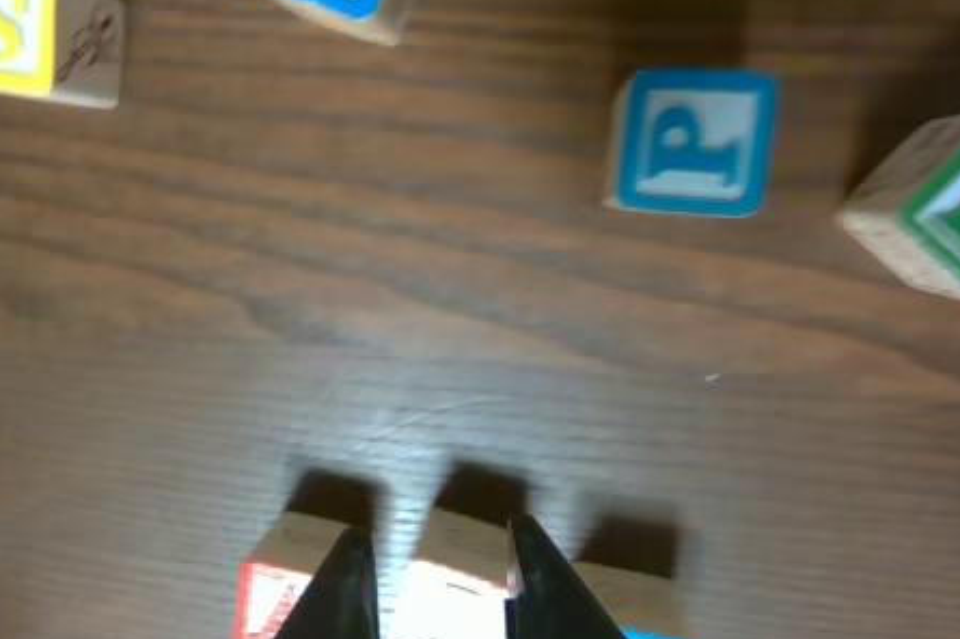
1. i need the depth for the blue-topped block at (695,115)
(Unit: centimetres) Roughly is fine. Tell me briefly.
The distance between the lens and the blue-topped block at (695,115) is 15 cm.
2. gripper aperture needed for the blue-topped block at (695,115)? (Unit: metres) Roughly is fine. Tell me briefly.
The physical width of the blue-topped block at (695,115) comes out to 0.03 m.
